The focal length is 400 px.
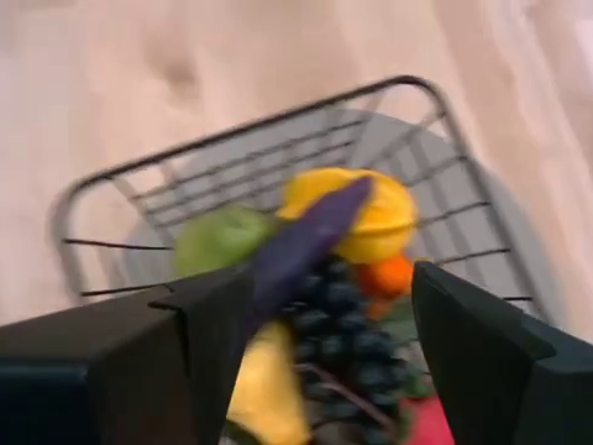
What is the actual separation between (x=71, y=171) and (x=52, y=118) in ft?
0.17

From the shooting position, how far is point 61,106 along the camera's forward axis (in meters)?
0.33

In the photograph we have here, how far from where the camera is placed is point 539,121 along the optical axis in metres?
0.38

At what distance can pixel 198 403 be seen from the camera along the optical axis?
6.5cm

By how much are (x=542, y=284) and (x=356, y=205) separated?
21.9cm

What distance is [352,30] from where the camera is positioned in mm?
378

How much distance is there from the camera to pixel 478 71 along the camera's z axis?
0.39 meters

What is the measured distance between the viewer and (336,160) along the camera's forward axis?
0.35 m

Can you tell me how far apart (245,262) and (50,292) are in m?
0.18

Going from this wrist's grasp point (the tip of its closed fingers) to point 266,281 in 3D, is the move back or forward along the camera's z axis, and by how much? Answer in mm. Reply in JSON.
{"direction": "forward", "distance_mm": 119}

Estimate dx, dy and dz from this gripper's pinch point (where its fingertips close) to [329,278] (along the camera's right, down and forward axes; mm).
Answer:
(13, 17, 143)

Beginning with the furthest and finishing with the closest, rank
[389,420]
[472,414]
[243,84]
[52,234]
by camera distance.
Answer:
[243,84]
[52,234]
[389,420]
[472,414]

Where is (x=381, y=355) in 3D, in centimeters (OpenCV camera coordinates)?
(4.9, 7.8, 23.4)

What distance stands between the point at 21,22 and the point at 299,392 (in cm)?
38.7

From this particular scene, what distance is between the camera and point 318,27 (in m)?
0.37

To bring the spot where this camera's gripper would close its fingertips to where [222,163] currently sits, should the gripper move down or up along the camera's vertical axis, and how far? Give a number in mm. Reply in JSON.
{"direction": "up", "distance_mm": 68}

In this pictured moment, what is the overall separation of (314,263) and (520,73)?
0.31 meters

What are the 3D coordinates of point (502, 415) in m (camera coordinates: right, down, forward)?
(0.037, 0.035, 0.072)

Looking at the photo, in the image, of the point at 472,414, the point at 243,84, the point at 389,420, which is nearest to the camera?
the point at 472,414

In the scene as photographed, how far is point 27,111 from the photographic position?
0.33m

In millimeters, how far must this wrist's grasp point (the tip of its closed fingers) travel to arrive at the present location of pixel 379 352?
143

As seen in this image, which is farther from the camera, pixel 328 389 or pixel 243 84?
pixel 243 84

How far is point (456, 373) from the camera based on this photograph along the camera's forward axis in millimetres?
86

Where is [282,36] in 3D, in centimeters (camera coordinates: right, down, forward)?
(-1.4, -17.3, 36.8)

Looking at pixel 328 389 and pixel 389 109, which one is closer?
pixel 328 389

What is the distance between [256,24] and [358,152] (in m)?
0.15

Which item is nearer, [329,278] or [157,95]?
[329,278]
